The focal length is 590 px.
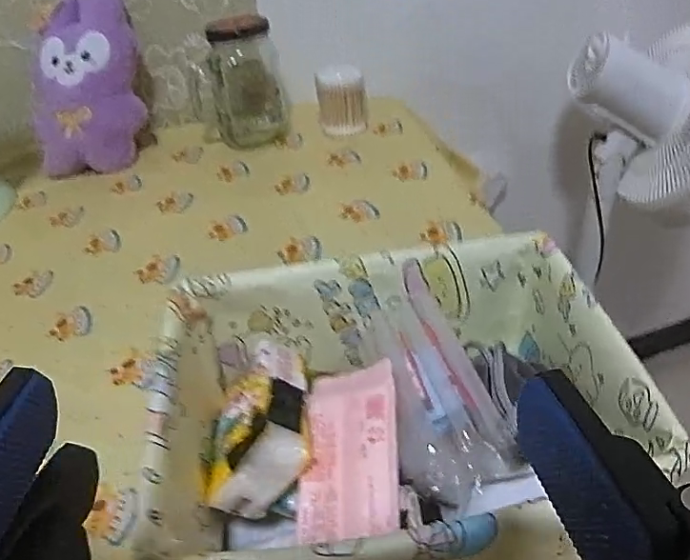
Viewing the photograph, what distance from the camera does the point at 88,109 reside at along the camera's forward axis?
584 millimetres

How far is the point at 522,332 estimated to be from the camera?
31.3cm

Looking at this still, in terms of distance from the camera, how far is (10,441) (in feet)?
0.277

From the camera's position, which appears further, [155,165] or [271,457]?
[155,165]

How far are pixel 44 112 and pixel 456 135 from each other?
557mm

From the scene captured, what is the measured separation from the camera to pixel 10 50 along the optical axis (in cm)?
61.7

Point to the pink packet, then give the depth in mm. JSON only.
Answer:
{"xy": [353, 456], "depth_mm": 227}

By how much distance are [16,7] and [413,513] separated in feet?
2.332

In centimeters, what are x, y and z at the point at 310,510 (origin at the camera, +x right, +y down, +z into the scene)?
(-1.2, 9.0, 21.8)

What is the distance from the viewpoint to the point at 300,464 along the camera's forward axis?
224mm

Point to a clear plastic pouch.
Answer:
(443, 404)

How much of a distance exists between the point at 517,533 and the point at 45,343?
1.162 feet

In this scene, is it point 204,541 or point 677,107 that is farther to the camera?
point 677,107

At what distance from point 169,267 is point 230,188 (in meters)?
0.136

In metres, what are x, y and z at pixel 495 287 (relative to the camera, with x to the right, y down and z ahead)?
(0.078, 0.005, 0.301)

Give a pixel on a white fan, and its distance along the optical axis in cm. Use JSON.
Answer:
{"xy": [672, 118], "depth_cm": 64.5}

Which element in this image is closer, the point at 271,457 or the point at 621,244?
the point at 271,457

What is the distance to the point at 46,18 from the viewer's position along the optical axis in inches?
22.78

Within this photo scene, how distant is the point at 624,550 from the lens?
7.2 centimetres

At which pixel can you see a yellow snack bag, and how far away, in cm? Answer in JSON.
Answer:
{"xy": [243, 428], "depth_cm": 23.9}

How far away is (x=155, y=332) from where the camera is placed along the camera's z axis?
400 millimetres
